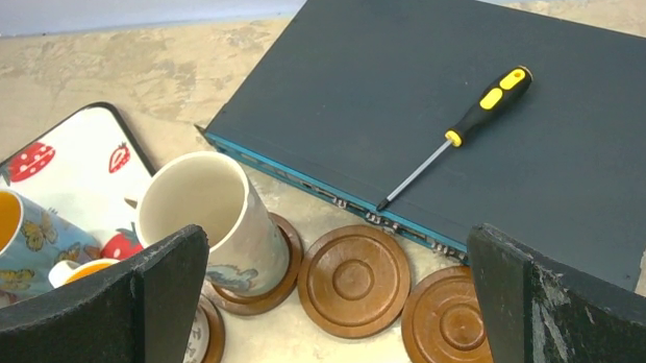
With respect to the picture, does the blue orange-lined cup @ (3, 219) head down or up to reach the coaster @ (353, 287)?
down

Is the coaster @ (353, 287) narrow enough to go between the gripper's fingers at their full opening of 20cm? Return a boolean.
true

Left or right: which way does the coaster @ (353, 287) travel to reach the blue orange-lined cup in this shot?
left

